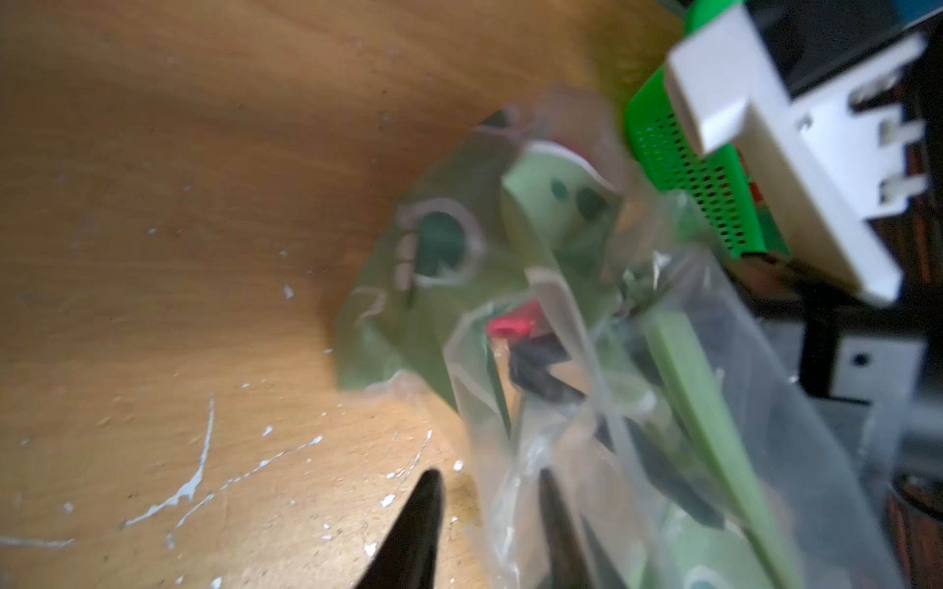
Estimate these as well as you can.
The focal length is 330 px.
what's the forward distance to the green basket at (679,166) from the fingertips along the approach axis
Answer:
0.276 metres
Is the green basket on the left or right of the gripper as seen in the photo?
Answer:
right
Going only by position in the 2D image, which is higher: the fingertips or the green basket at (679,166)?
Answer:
the green basket at (679,166)
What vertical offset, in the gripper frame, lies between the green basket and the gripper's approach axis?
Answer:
0.050 metres up
